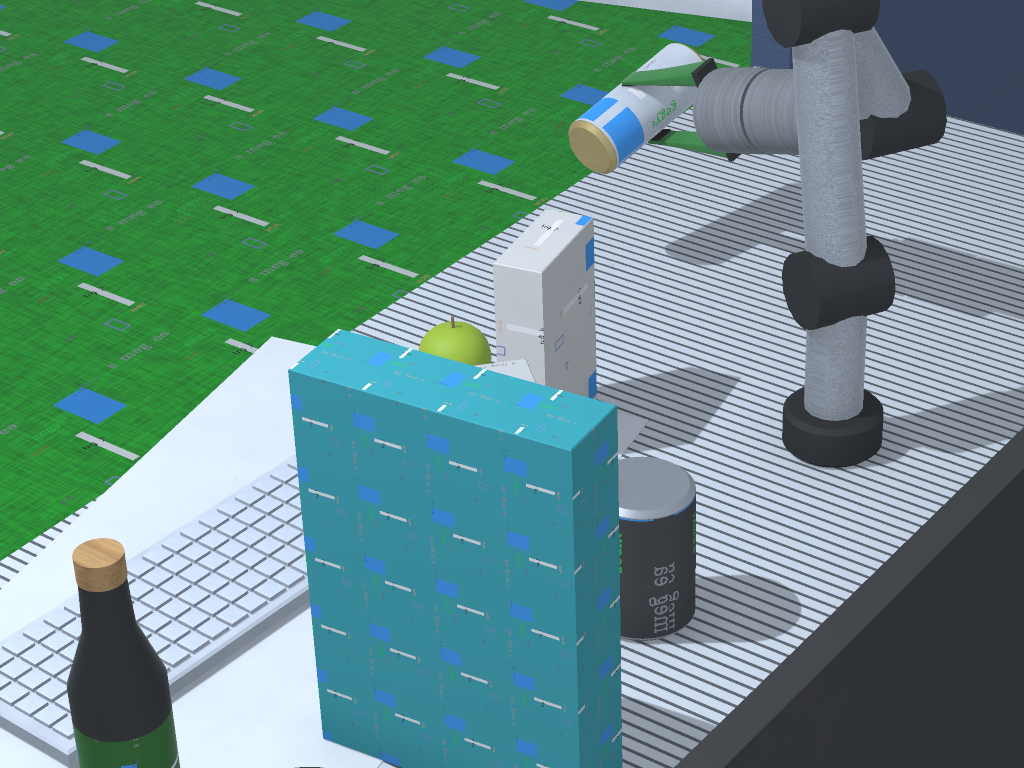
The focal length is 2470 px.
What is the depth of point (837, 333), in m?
1.849
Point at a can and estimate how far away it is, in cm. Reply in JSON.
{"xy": [631, 114], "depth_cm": 208.1}
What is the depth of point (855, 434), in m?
1.880
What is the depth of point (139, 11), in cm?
486.4
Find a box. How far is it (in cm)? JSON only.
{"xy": [550, 302], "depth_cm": 185.0}
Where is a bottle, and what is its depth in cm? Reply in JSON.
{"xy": [116, 671], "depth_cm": 145.0}
